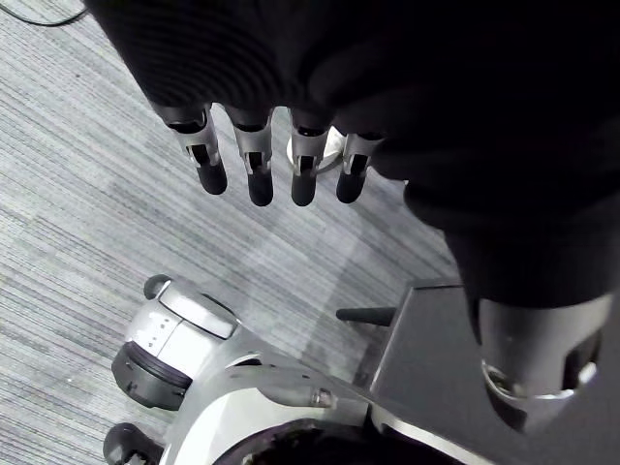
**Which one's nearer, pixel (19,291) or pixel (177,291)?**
Pixel (177,291) sits closer.

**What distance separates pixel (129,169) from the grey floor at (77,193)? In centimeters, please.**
9.6 centimeters or so.

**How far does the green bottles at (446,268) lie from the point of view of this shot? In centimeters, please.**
I can't see the green bottles here.

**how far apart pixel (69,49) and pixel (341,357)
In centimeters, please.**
83.1 centimeters

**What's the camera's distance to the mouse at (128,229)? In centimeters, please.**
There isn't a mouse in this view.

